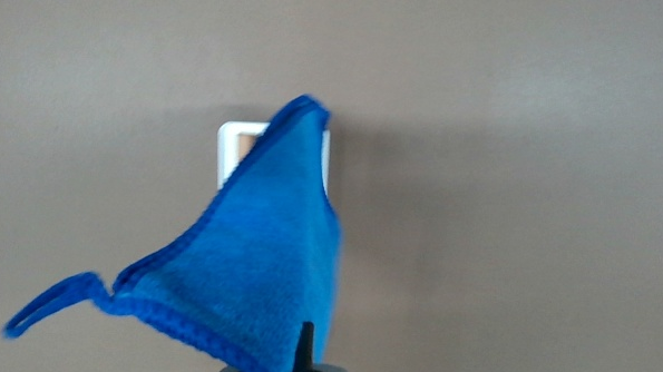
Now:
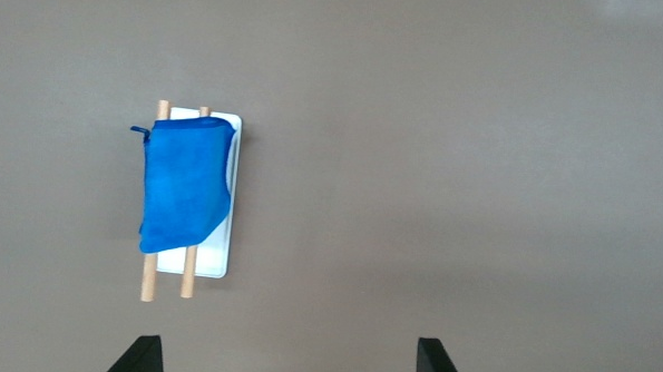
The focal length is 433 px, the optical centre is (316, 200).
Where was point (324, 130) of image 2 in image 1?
[446, 138]
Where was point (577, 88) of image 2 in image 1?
out of view
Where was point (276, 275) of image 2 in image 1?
[386, 336]
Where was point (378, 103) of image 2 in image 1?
[519, 93]
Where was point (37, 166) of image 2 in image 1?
[35, 223]
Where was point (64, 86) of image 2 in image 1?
[59, 102]
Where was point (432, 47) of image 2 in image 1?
[595, 5]
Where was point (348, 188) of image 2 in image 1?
[478, 215]
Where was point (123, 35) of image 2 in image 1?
[141, 16]
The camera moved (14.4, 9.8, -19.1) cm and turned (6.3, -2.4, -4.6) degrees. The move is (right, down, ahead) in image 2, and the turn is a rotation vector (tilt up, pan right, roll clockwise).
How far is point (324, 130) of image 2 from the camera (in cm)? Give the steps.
Same point in image 1: (446, 138)
Lens distortion: small
Corrected for the turn = (446, 138) rotated by (-6.3, 2.4, 4.6) degrees = (468, 197)
Shift in x = 468 - 324 = 144 px
Pixels from centre = 468 - 316 = 152 px
Depth = (focal length · move right - pixels from centre · move ahead) / shift = (433 · 14.4 - 152 · (-19.1)) / 144 = (6235.2 - (-2903.2)) / 144 = 9138.4 / 144 = 63.5 cm
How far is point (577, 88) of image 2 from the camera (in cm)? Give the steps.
Same point in image 1: out of view, so can't triangulate
Depth ≈ 63.8 cm
